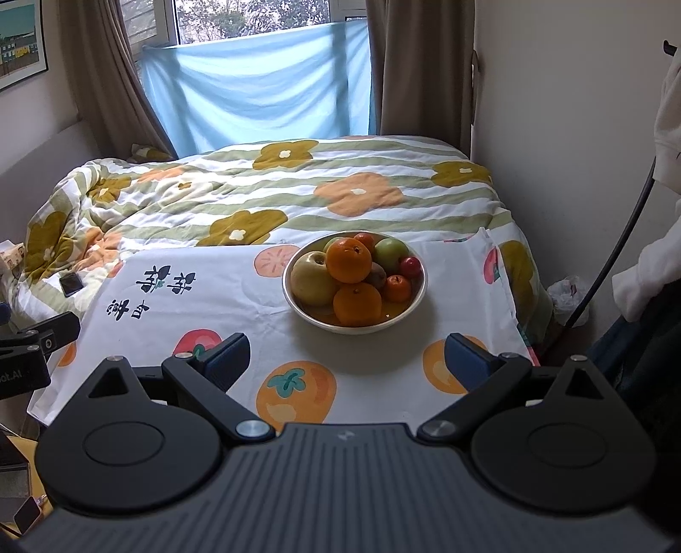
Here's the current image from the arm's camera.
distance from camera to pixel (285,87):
151 cm.
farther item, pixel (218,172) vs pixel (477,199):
Pixel (218,172).
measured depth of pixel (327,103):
159 cm.
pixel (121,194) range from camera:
113 cm.
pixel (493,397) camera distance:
7 cm.
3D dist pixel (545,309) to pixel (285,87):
159 cm.
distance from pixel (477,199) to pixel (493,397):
96 cm.
